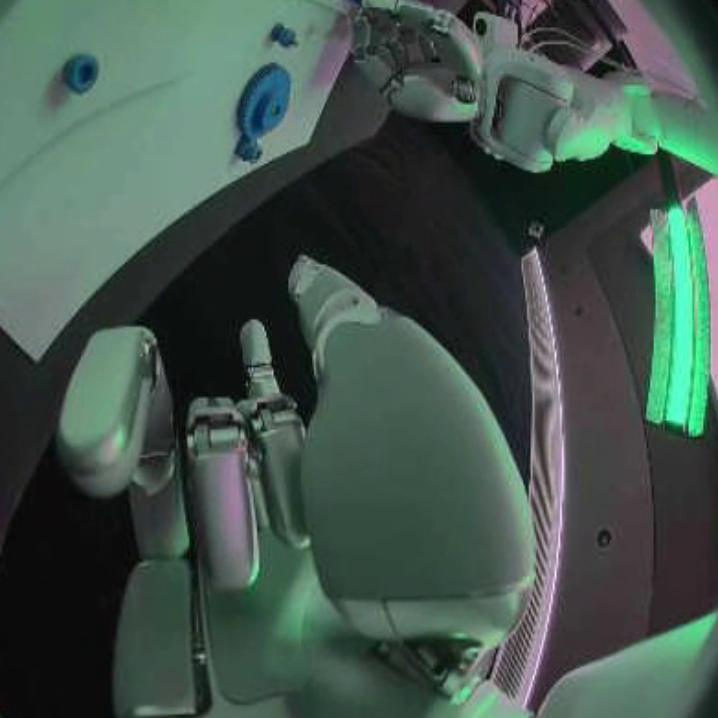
dist pixel (105, 294) to pixel (186, 162)?
a. 0.258 m
b. 0.076 m
c. 0.114 m
d. 0.172 m

c

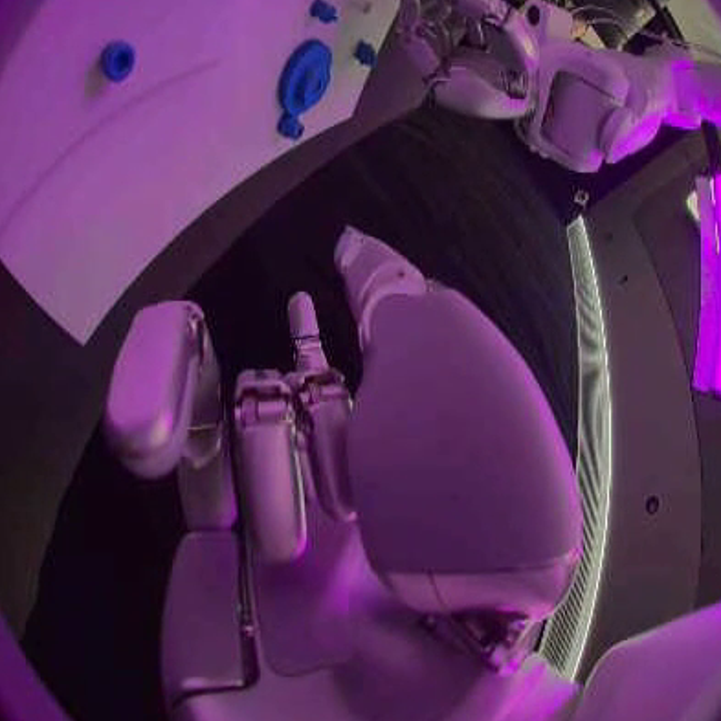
dist pixel (243, 92) to pixel (246, 169)?
a. 0.113 m
b. 0.075 m

b

